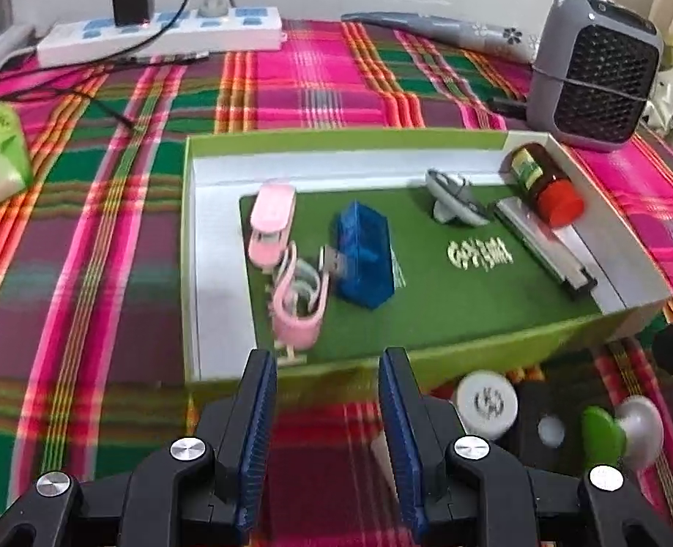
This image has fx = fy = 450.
1. What distance is the spot at pixel [334, 473] from the camera at (inches)?
6.2
2. For my depth test, please say which of the spot at pixel [432, 18] and the spot at pixel [352, 256] is the farther object.
spot at pixel [432, 18]
3. I'd like the distance from the camera to the spot at pixel [301, 231]. I need it in inches.
9.2
4. Out of the spot at pixel [188, 448] and the spot at pixel [254, 176], which is closer in?
spot at pixel [188, 448]
5. In this picture, how far from the camera is the spot at pixel [671, 415] (inches)?
7.2
6. Estimate, in the real 3D scene, the distance from the spot at pixel [301, 231] to the spot at pixel [254, 176]. I need it in inches.
1.9
